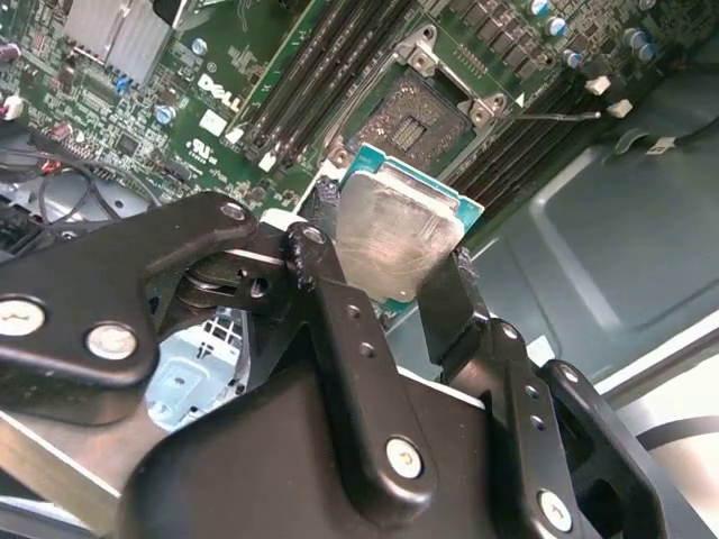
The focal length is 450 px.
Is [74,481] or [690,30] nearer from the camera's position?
[74,481]

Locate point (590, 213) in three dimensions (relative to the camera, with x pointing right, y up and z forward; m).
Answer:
(0.130, 0.030, 0.247)

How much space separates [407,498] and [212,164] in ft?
0.858

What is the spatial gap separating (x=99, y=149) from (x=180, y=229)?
235 mm

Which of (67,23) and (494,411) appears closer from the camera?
(494,411)

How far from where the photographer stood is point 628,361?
171 millimetres

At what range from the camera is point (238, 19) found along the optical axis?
234mm

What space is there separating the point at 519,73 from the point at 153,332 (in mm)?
241

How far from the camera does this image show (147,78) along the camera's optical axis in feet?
0.807

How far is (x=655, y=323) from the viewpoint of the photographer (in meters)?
0.179

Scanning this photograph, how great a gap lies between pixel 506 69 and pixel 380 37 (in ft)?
0.236

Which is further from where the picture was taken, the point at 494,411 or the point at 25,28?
the point at 25,28

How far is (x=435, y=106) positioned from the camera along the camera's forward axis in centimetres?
25.3

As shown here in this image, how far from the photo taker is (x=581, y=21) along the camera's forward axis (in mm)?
232

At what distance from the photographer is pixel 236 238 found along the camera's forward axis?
99 millimetres

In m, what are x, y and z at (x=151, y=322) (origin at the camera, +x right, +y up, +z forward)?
(-0.031, -0.008, 0.067)

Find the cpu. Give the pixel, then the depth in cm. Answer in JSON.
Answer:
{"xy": [396, 236], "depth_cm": 14.5}

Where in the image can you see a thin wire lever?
(571, 117)

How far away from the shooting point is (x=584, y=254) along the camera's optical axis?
0.233 metres
